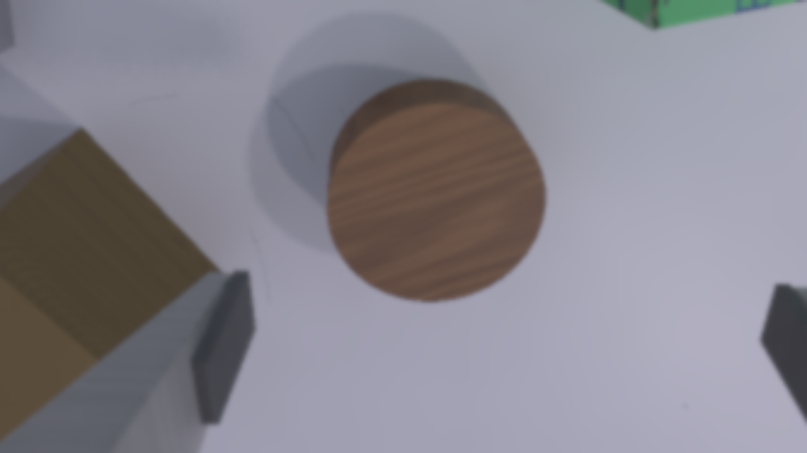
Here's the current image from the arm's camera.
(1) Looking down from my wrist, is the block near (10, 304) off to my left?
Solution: yep
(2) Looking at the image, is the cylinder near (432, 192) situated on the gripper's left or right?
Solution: left
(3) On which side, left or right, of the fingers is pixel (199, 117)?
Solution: left
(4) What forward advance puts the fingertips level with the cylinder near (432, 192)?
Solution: 6.4 centimetres
